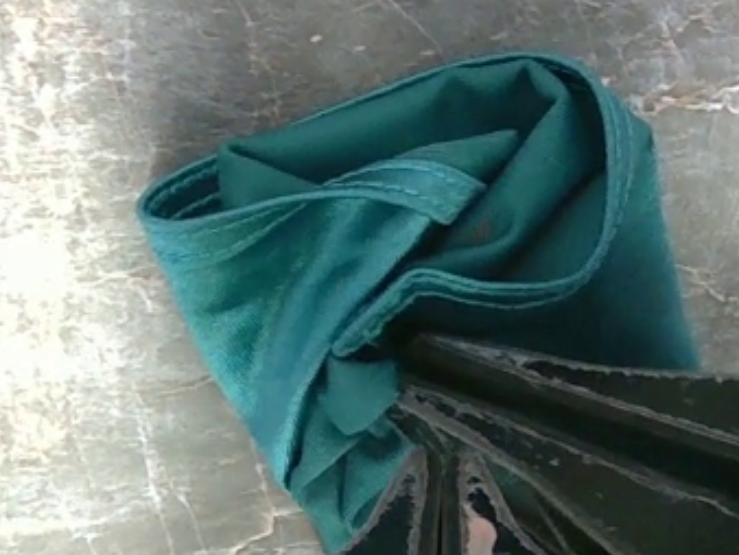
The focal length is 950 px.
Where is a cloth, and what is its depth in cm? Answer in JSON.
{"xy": [442, 208], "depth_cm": 15.9}
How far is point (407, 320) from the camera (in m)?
0.17
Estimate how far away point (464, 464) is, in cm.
13.7
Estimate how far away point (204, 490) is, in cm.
19.6
